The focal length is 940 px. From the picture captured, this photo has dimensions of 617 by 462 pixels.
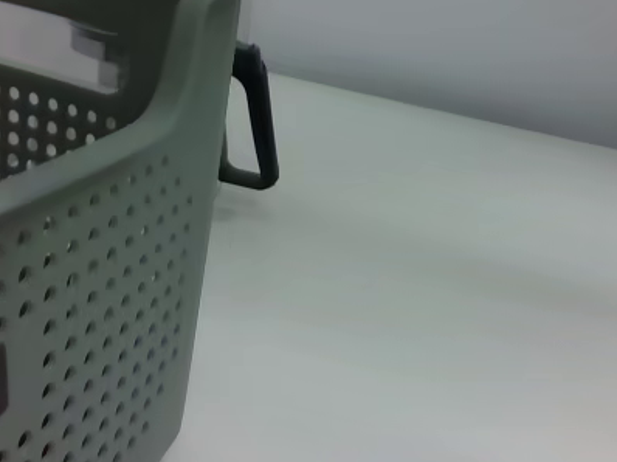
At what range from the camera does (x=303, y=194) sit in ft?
2.19

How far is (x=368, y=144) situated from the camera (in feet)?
2.58

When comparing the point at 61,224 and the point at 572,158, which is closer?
the point at 61,224

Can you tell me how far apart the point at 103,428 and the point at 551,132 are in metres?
0.72

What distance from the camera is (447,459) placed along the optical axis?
1.334ft

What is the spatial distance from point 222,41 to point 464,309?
0.28 metres

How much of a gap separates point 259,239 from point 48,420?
0.33 metres

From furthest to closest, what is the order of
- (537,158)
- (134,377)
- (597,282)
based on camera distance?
(537,158), (597,282), (134,377)

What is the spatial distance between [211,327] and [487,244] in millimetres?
228

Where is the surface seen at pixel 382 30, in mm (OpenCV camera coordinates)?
(73, -199, 942)

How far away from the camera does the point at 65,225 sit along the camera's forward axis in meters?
0.24

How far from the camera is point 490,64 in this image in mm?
926

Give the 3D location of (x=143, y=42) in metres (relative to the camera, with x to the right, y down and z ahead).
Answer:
(-0.065, -0.075, 0.371)

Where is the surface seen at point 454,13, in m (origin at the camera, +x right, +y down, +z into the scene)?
(0.140, -0.209, 0.916)

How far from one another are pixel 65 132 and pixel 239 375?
0.14 metres

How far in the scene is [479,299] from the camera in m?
0.55

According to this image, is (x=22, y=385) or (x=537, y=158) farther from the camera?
(x=537, y=158)

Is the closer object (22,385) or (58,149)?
(22,385)

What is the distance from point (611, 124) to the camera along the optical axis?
916 mm

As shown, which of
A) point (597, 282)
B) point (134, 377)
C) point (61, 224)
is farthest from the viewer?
point (597, 282)

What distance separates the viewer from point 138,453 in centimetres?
33.7

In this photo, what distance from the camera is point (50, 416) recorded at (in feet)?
0.88

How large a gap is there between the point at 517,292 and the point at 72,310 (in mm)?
359
